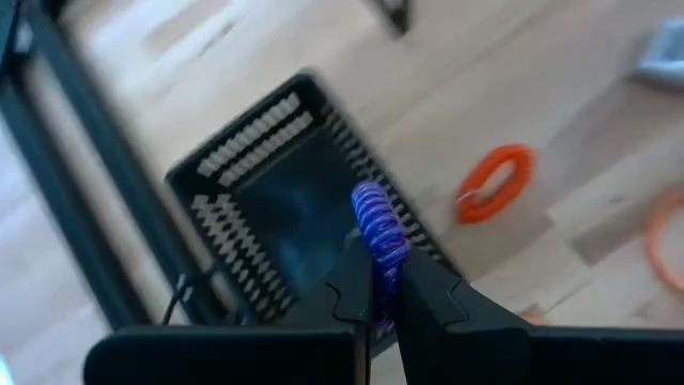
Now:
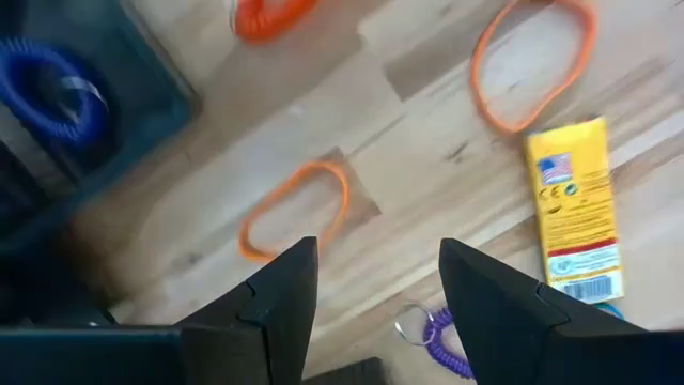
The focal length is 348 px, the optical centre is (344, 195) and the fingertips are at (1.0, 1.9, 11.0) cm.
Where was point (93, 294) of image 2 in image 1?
out of view
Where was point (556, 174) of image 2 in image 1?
out of view
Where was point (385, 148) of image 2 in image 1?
[578, 304]
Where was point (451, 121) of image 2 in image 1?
[633, 284]
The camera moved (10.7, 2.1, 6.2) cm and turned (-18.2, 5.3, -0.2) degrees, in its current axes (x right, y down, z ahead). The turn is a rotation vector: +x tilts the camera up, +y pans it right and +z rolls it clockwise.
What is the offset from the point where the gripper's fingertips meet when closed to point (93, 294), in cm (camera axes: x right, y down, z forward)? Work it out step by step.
In image 1: out of view, so can't triangulate
Depth by eye: about 20.3 cm
Right of the camera: about -14.8 cm
Down from the camera: about 5.9 cm
From the fingertips = (right, down, depth) - fingertips = (-14.8, 5.9, 20.3) - (1.0, 1.9, 11.0) = (-15.8, 4.0, 9.3) cm
Between the fingers? no
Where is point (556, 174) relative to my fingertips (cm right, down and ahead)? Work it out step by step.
In image 1: out of view, so can't triangulate
Depth by eye: about 16.5 cm
Right of the camera = (x - centre x) * depth / focal length = (556 - 344) * 16.5 / 348 = 10.1 cm
Down from the camera = (y - centre y) * depth / focal length = (174 - 195) * 16.5 / 348 = -1.0 cm
From the fingertips = (right, down, depth) - fingertips = (10.1, -1.0, 16.5) - (1.0, 1.9, 11.0) = (9.1, -2.9, 5.5) cm
Between the fingers? no
